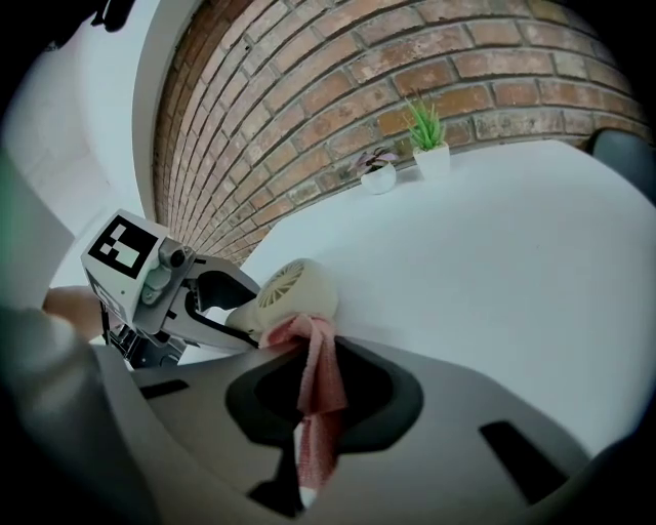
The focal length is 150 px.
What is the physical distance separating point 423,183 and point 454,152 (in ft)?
0.433

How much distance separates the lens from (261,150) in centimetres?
35.0

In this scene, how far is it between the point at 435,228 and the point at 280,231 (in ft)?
1.247

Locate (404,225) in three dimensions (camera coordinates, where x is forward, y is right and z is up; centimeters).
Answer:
(16.7, 8.8, 4.0)

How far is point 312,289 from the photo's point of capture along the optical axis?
12.3 centimetres

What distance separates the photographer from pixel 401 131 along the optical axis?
0.231 meters

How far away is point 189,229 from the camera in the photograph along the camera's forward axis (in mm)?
913

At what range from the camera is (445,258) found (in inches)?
4.35

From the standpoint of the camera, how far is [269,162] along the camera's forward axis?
374 millimetres

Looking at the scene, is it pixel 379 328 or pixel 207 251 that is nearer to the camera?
pixel 379 328

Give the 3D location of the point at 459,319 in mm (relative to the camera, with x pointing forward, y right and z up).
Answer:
(77, 83, -38)

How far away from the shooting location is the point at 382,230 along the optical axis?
0.183 meters

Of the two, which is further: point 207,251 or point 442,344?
point 207,251

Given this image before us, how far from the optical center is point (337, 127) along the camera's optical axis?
0.264 m

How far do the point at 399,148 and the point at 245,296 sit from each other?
37.3 cm

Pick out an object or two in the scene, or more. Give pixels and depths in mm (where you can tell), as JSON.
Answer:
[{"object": "small cream hand-held fan", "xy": [291, 291], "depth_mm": 119}, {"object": "pink cloth", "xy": [318, 386]}]

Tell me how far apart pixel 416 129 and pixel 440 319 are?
0.244m

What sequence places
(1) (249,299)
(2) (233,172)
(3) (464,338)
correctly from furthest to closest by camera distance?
(2) (233,172), (1) (249,299), (3) (464,338)
